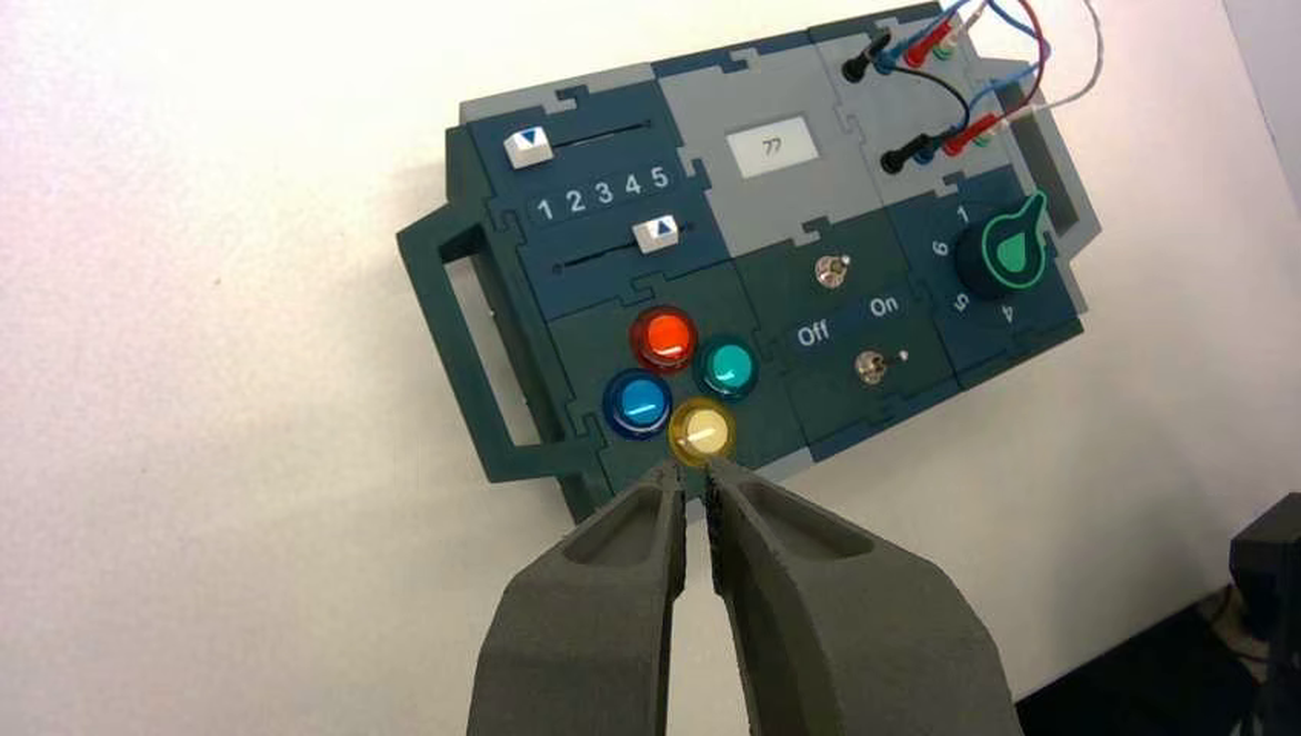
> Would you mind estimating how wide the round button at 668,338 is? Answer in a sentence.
For the round button at 668,338, the width is 3.1 centimeters.
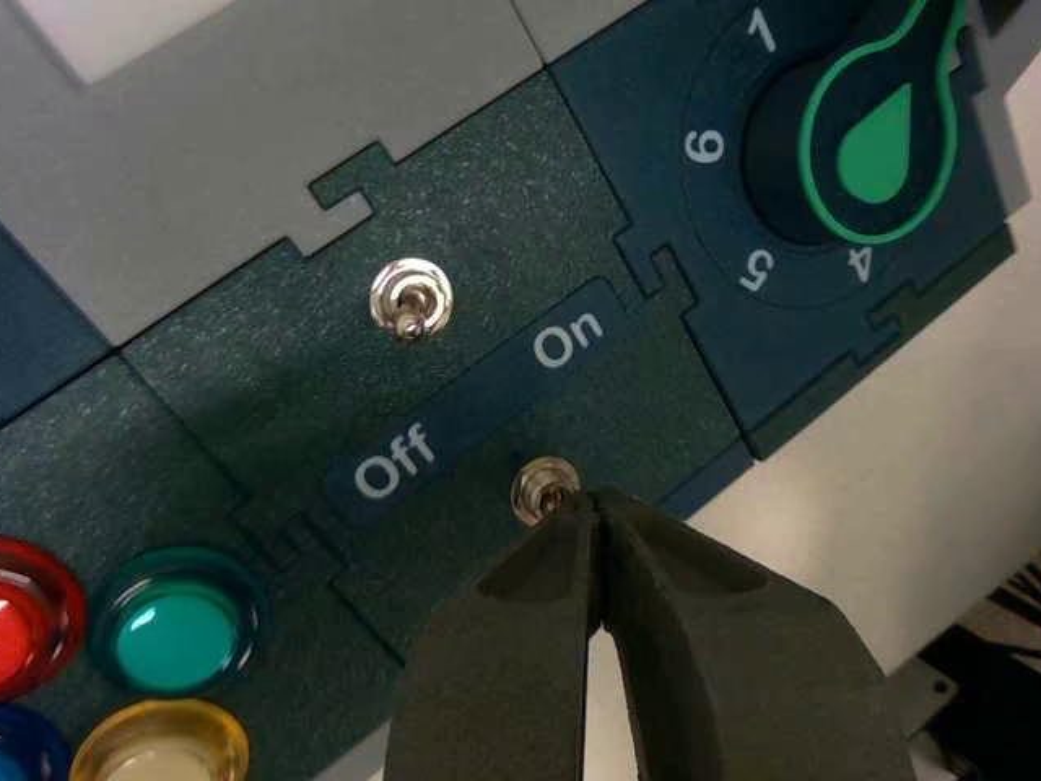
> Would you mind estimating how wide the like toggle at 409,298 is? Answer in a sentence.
For the like toggle at 409,298, the width is 1.7 centimeters.
